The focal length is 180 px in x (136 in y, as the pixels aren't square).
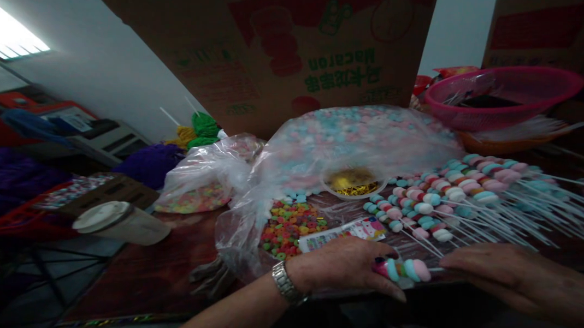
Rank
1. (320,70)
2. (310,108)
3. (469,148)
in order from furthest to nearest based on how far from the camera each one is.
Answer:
(310,108) > (320,70) > (469,148)

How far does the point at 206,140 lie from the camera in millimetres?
1968

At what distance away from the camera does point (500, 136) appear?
37.8cm

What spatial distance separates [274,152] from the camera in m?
0.52

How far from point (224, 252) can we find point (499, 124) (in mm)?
722

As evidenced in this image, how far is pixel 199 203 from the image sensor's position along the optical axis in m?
0.54

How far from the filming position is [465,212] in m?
0.26

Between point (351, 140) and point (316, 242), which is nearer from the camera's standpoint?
point (316, 242)

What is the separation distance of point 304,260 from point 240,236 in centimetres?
16.9

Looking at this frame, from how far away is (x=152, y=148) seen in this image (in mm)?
2048

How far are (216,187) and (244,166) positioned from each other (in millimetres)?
130

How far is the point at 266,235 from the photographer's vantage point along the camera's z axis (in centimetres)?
38.4

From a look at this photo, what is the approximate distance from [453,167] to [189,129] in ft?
7.33

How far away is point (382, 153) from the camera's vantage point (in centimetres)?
46.2

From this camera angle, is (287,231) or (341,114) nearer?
(287,231)

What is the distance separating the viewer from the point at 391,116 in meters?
0.49

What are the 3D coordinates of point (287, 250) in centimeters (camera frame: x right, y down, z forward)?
(-0.8, 22.5, 33.7)

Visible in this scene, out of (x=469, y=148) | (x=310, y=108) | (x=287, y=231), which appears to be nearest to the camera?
(x=287, y=231)

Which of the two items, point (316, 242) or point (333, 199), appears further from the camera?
point (333, 199)

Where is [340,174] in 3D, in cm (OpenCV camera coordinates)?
(12.2, 3.6, 42.7)

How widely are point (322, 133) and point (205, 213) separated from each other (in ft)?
1.47

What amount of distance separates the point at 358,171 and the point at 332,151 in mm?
117

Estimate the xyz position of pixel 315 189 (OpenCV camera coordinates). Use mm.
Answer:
(65, 95, 472)
